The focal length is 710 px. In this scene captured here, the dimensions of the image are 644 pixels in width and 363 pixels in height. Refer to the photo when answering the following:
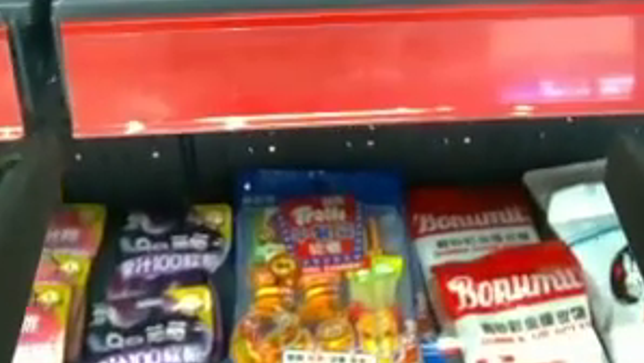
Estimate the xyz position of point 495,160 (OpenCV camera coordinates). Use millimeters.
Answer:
(175, -20, 733)

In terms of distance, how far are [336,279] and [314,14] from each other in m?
0.40

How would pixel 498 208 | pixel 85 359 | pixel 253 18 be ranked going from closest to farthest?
pixel 253 18 → pixel 85 359 → pixel 498 208

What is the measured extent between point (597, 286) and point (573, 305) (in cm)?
3.8

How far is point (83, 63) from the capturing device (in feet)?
0.78

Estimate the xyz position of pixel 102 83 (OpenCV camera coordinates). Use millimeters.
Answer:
(-76, -34, 241)

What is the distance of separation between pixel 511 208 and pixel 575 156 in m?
0.10

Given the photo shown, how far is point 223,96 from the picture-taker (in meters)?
0.25

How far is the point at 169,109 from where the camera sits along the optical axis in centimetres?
24.5

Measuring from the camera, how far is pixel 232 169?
0.69 m

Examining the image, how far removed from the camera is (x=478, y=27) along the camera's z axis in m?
0.24

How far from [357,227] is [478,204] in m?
0.14

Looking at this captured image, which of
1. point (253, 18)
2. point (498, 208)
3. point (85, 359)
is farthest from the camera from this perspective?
point (498, 208)

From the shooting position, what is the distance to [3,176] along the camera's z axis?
4.18 inches

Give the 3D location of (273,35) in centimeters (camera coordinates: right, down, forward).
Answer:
(-1.7, -4.9, 24.0)

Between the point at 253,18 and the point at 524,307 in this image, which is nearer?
the point at 253,18

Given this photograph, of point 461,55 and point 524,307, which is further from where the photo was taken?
point 524,307

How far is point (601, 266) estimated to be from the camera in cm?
61.9

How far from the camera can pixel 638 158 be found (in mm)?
121

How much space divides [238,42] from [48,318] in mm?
417

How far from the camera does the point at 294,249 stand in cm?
62.8

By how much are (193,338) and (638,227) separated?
510 mm

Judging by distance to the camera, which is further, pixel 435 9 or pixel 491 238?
pixel 491 238
